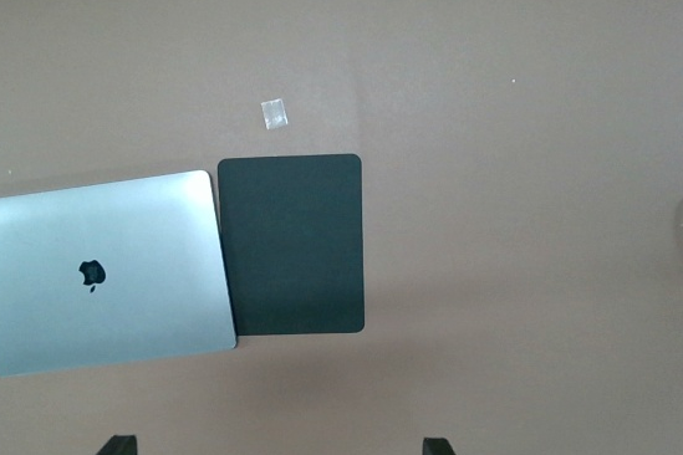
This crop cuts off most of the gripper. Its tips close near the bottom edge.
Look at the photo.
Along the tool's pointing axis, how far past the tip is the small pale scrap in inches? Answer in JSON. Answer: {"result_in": 15}
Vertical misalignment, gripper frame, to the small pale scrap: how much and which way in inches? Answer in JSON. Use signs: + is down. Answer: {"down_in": -8}
